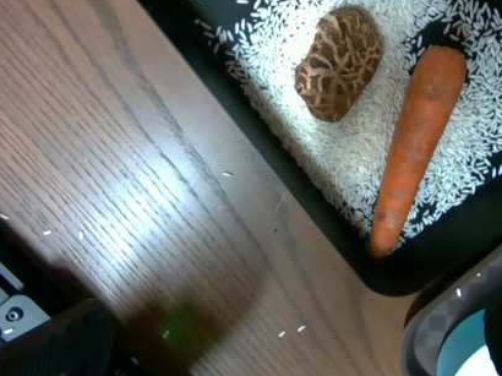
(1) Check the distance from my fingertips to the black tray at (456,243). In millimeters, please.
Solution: That's about 194 mm.
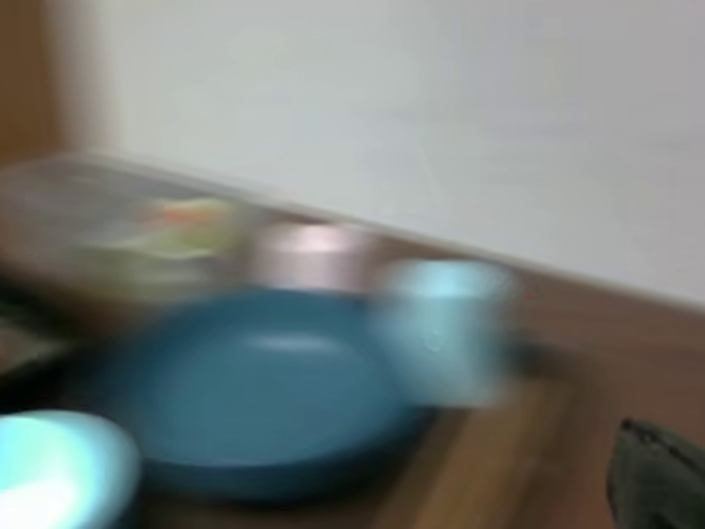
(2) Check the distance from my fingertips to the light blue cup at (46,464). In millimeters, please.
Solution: That's about 310 mm.
